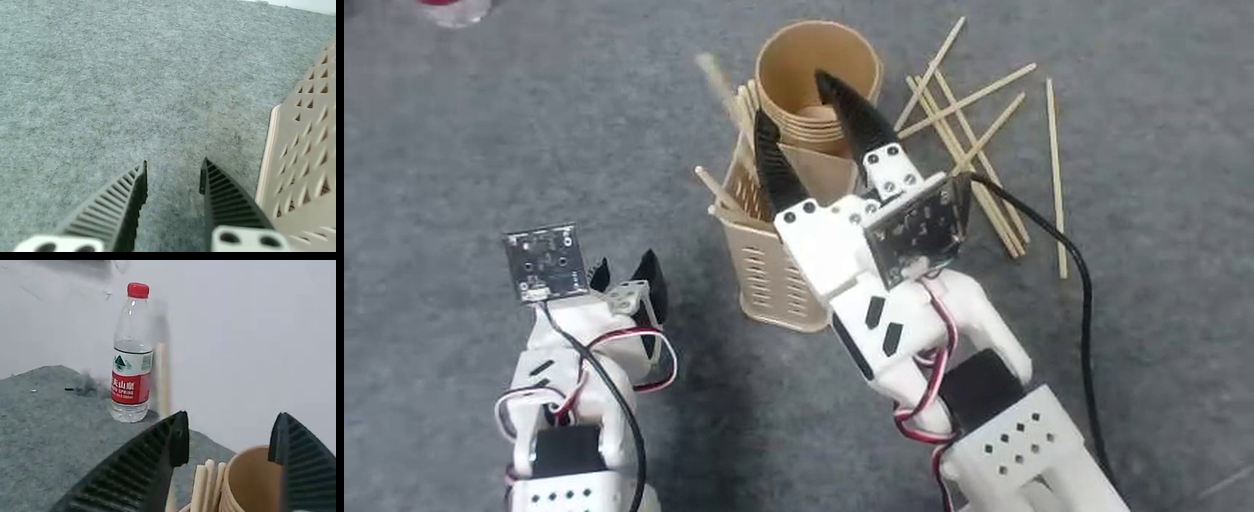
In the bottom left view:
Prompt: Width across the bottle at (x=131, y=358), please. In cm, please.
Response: 6.4

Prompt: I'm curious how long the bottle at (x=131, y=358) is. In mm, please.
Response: 233

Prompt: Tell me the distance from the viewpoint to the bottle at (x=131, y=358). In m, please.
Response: 0.548

